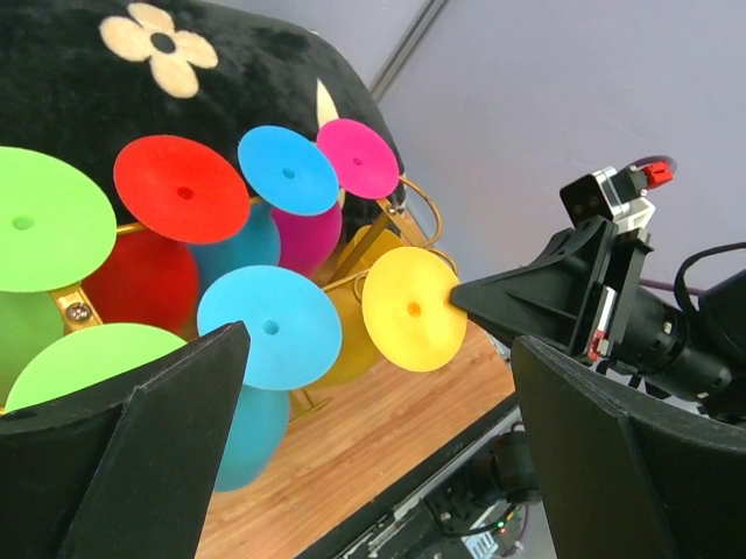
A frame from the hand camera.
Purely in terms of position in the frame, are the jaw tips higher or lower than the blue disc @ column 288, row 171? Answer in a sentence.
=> The jaw tips are lower in the frame.
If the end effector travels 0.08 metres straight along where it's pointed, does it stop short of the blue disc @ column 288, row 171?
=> yes
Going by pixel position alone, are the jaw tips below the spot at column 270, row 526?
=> No.
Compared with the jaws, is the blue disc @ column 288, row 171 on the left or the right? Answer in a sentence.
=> I'd say left.
